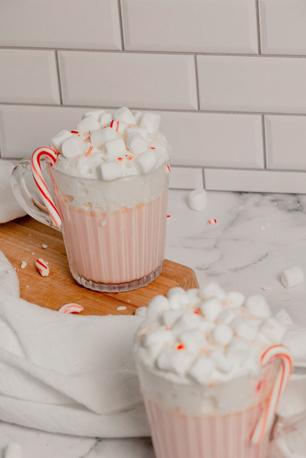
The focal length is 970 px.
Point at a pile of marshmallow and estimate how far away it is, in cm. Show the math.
Position in the image: (207, 334)
Edges: (135, 340), (286, 330)
Apparent size = √((286 - 135)² + (340 - 330)²) = 151 px
Real size ≈ 9.1 cm
Depth = focal length × real size / apparent size = 970 × 9.1 / 151 = 58.5 cm
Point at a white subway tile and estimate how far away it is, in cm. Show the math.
Position in the image: (129, 80)
Edges: (61, 76), (195, 84)
Apparent size = √((195 - 61)² + (84 - 76)²) = 134 px
Real size ≈ 13.3 cm
Depth = focal length × real size / apparent size = 970 × 13.3 / 134 = 96.3 cm
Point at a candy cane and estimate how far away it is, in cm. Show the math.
Position in the image: (274, 390)
Edges: (258, 443), (283, 345)
Apparent size = √((283 - 258)² + (443 - 345)²) = 101 px
Real size ≈ 6.1 cm
Depth = focal length × real size / apparent size = 970 × 6.1 / 101 = 58.6 cm
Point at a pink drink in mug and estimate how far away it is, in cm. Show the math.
Position in the image: (104, 206)
Edges: (64, 132), (145, 284)
Apparent size = √((145 - 64)² + (284 - 132)²) = 172 px
Real size ≈ 14.1 cm
Depth = focal length × real size / apparent size = 970 × 14.1 / 172 = 79.5 cm
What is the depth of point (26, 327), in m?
0.722
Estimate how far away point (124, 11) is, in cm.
92.6
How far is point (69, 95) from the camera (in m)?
0.987
